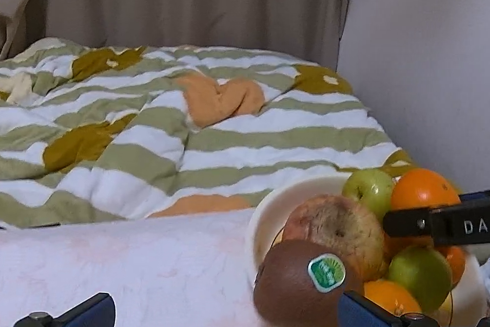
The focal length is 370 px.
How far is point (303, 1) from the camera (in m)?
1.215
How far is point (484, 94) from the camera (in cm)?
64.5
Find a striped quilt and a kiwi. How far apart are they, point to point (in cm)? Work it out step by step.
Striped quilt: at (62, 132), depth: about 71.6 cm
Kiwi: at (287, 297), depth: about 18.8 cm
Offset across the image: about 44.3 cm
Depth offset = 71.6 - 18.8 = 52.8 cm
Distance = sqrt(offset across the image^2 + depth offset^2) = sqrt(44.3^2 + 52.8^2) = 68.9 cm
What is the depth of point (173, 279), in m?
0.269
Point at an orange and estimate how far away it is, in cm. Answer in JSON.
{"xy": [422, 187], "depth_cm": 22.4}
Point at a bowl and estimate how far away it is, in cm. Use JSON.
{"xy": [466, 306], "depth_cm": 24.0}
